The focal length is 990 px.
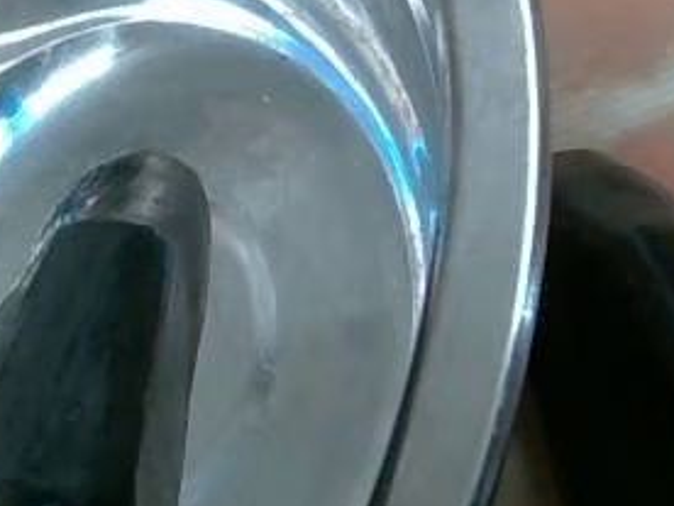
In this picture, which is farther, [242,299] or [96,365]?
[242,299]

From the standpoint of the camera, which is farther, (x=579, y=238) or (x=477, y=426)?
(x=579, y=238)

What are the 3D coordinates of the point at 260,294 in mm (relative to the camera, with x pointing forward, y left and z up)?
(126, 10, -5)

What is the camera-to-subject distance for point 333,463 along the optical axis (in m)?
0.115

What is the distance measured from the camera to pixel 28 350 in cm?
6.5

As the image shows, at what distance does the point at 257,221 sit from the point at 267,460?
3.0 cm

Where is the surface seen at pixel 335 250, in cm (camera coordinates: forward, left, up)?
(12.2, 0.0, 0.0)

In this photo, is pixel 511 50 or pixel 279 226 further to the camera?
pixel 279 226

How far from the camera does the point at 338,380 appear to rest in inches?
4.63

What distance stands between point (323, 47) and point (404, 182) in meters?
0.023

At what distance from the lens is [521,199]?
0.216 feet

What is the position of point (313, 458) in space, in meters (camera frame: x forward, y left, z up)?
(0.117, 0.003, -0.023)

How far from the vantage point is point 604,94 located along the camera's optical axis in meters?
0.110

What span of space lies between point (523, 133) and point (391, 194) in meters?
0.053

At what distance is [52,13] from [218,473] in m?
0.076

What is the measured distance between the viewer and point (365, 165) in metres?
0.123

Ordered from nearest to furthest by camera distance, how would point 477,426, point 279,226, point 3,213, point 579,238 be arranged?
point 477,426, point 579,238, point 279,226, point 3,213

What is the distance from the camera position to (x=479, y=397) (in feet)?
0.204

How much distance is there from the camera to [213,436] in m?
0.124

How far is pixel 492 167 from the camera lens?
67 millimetres

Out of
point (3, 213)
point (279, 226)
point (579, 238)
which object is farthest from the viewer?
point (3, 213)
